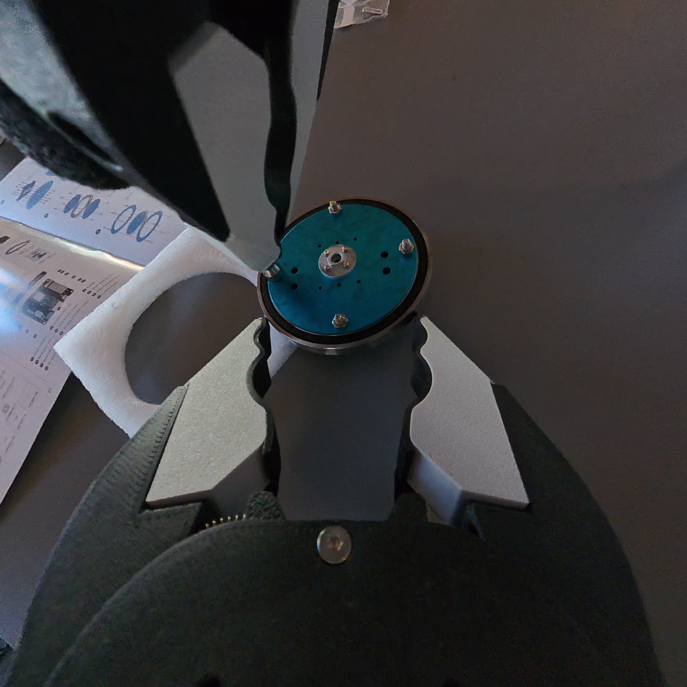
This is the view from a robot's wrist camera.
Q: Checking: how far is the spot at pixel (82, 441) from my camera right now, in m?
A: Somewhere near 0.177 m.
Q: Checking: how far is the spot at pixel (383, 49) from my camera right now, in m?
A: Somewhere near 0.254 m.
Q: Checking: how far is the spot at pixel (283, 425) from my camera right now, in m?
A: Somewhere near 0.155 m.
